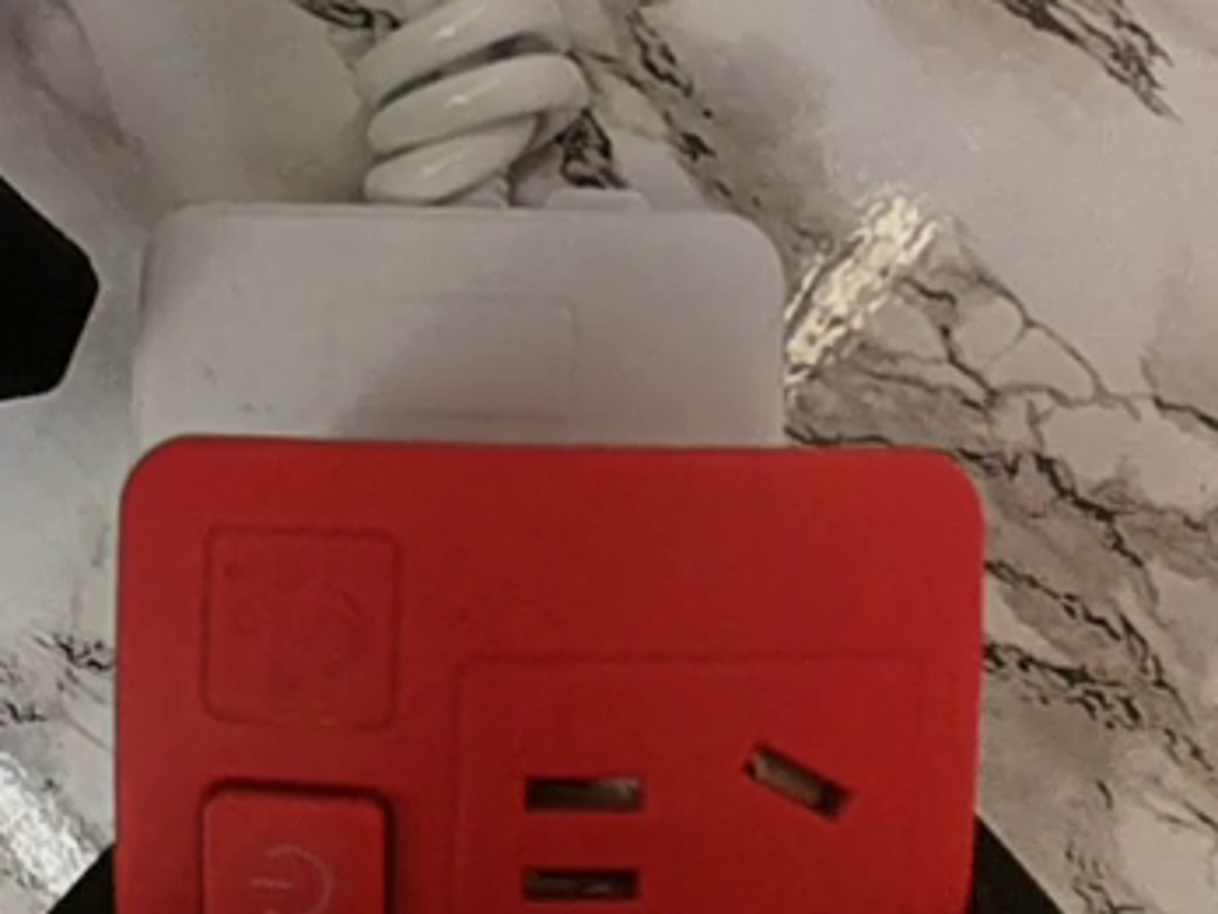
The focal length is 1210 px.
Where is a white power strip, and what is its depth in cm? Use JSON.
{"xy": [456, 323], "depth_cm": 13.9}
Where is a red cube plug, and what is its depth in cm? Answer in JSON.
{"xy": [544, 803], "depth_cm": 7.3}
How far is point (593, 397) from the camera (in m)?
0.137
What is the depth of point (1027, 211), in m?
0.170
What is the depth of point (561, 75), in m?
0.147
